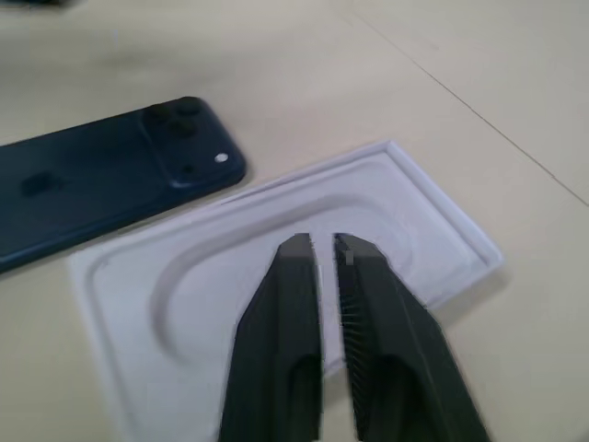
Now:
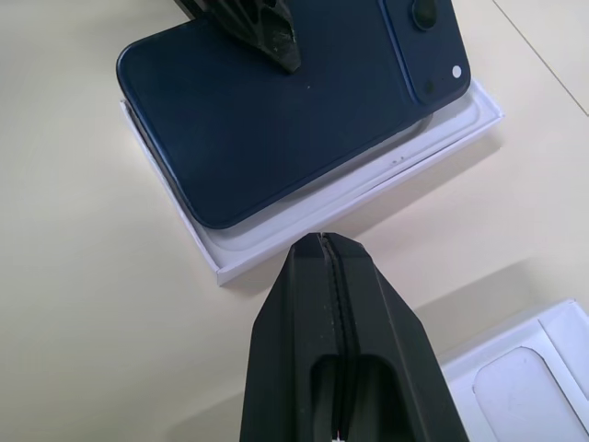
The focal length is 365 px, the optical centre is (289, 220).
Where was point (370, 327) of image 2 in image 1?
on the gripper
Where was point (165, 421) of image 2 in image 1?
out of view
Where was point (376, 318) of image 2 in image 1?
on the gripper
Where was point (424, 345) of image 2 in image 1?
on the gripper
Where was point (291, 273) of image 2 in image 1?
on the gripper
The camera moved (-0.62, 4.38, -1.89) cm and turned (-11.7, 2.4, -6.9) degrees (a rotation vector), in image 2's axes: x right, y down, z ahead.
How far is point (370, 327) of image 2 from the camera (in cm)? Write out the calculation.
Match in image 1: it moves with the camera, so can't triangulate
Depth by eye ≈ 6.2 cm
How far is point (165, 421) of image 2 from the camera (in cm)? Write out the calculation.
Match in image 1: out of view, so can't triangulate
Depth by eye ≈ 12.9 cm
